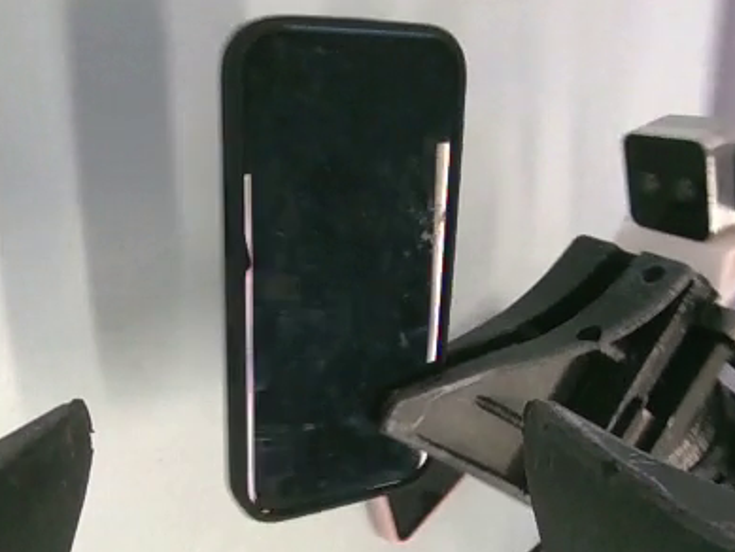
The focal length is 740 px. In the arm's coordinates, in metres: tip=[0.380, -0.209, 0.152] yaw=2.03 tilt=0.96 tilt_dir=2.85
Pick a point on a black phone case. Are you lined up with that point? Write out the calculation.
Black phone case: at (254, 31)
Spot straight below the gripper: (14, 316)
Offset right in the image ≈ 0.034 m
Offset up in the image ≈ 0.082 m
Image right, in the arm's axes = (cos(yaw), sin(yaw)) = (cos(2.03), sin(2.03)) = (-0.443, 0.896)
Image up, in the arm's axes = (-sin(yaw), cos(yaw)) = (-0.896, -0.443)
Move = offset right × image right + offset up × image up = 0.034 × (-0.443, 0.896) + 0.082 × (-0.896, -0.443) = (-0.089, -0.006) m
Target = tip + move = (0.380, -0.209) + (-0.089, -0.006) = (0.291, -0.215) m
Length of the move = √((-0.089)² + (-0.006)²) = 0.089 m
Lined up (within 0.02 m)? 0.089 ≥ 0.02, so no
